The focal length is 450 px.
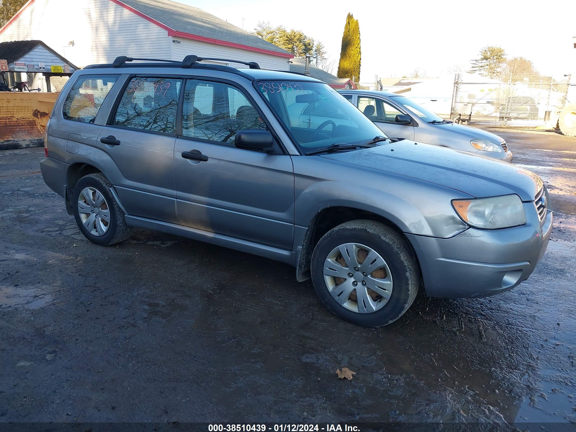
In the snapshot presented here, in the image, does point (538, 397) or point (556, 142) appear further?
point (556, 142)

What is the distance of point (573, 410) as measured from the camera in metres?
2.61

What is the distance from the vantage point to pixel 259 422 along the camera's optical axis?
246 centimetres

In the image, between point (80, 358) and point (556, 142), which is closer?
point (80, 358)

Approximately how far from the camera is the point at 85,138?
4738 mm

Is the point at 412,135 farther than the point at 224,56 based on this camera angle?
No

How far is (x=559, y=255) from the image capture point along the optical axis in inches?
200

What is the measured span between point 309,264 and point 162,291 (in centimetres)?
131

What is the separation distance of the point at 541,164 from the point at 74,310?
36.7 ft

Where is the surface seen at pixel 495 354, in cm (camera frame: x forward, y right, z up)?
(314, 143, -96)

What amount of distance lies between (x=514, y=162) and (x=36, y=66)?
2186cm

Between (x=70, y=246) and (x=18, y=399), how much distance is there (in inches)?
105

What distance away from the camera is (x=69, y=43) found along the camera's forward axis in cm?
2510

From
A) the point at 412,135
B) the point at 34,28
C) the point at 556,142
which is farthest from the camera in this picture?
the point at 34,28

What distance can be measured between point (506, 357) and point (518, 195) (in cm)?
113

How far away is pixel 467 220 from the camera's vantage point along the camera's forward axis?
3057 mm

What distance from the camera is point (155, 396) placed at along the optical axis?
263cm

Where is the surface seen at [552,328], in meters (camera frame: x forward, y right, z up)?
(3.49, 2.03, -0.87)

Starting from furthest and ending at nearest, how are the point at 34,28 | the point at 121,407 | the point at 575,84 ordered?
the point at 34,28
the point at 575,84
the point at 121,407

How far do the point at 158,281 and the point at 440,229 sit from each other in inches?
100.0

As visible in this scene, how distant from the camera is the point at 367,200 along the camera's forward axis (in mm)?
3255

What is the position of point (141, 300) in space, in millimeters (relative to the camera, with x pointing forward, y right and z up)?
(3795, -1222, -704)

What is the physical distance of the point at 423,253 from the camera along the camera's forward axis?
3137mm
